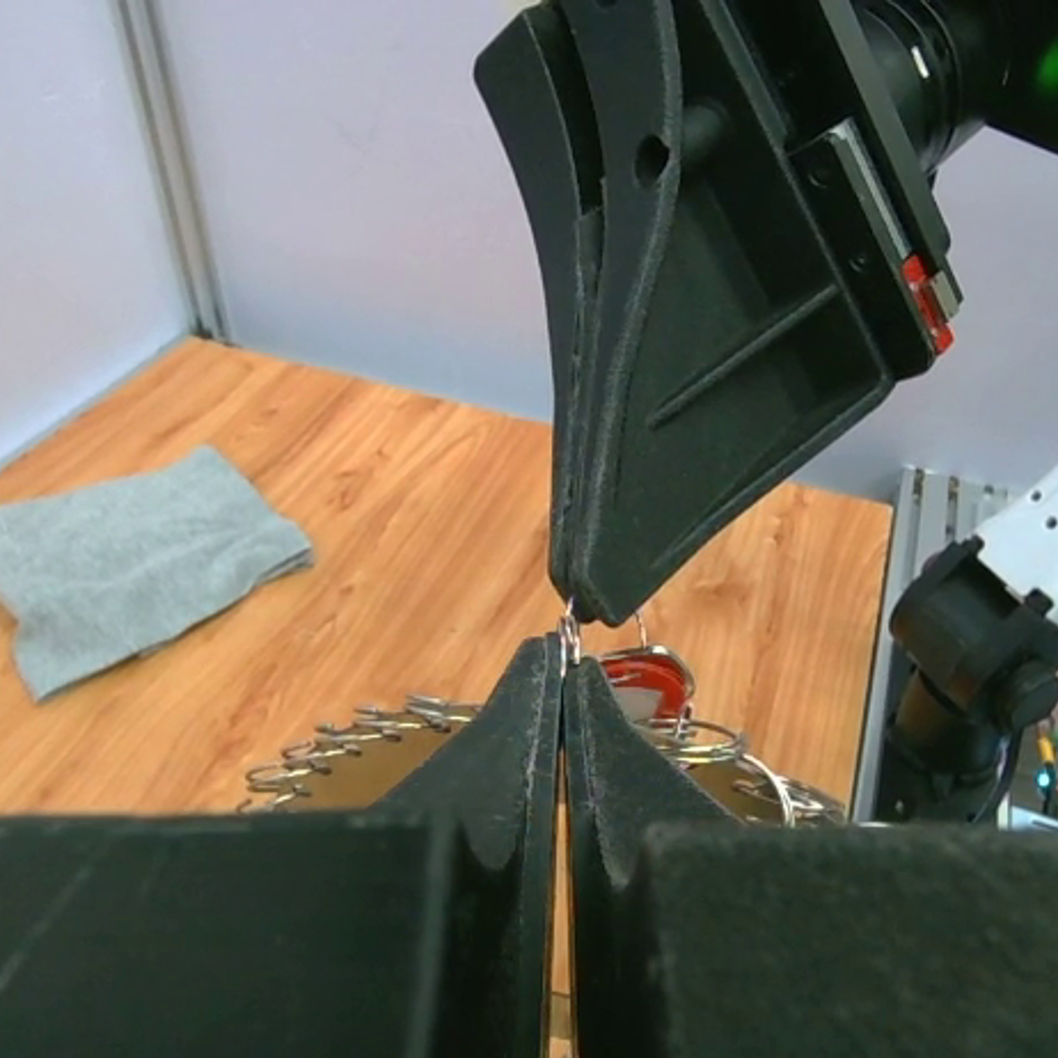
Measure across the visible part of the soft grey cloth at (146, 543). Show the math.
Real span ~ 19.0 cm
Edge pixels: (8, 607), (258, 492)
Span in pixels = sqrt((258 - 8)**2 + (607 - 492)**2) = 275 px
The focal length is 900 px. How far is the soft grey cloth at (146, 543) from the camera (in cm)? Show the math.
Depth = focal length * real span / span in pixels = 900 * 19.0 / 275 = 62.2 cm
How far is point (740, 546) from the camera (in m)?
0.711
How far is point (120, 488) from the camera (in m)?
0.696
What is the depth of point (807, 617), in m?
0.657
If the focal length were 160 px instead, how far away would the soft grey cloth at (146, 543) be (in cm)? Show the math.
Depth = focal length * real span / span in pixels = 160 * 19.0 / 275 = 11.1 cm
